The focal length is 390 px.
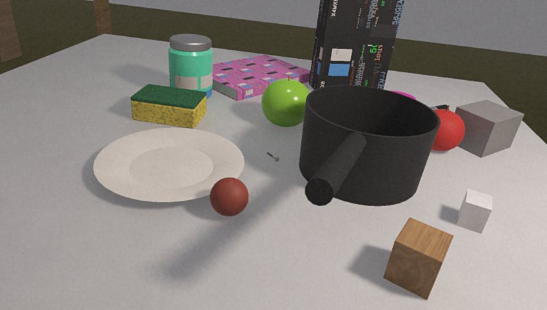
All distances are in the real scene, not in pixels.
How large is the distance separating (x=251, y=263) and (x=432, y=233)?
0.172 metres

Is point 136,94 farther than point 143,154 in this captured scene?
Yes

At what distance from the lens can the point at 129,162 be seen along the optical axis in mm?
508

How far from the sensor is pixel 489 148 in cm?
62.0

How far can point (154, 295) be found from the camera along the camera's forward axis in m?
0.336

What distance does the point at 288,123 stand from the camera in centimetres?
62.8

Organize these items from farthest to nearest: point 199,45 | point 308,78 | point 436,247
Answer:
point 308,78 > point 199,45 > point 436,247

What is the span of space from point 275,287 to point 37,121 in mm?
462

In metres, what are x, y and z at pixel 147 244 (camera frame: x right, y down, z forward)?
(-0.124, 0.088, 0.388)

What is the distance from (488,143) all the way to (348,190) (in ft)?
0.937

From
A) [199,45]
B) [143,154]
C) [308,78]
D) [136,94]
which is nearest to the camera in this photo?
[143,154]

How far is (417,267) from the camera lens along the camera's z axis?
1.149ft

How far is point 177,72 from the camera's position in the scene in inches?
26.87

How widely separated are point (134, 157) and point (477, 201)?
42.4 centimetres

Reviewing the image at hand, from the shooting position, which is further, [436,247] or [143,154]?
[143,154]

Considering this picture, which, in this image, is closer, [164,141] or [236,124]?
[164,141]

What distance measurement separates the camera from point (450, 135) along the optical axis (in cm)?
58.9

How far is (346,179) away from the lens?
468 mm

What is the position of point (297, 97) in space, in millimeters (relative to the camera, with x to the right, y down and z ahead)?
(37, -89, 610)

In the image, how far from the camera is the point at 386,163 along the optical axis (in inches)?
17.66

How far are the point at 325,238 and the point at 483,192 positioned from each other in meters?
0.257

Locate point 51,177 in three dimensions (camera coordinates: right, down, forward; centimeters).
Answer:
(-26.5, 2.7, 47.1)

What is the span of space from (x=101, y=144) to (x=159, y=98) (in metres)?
0.116
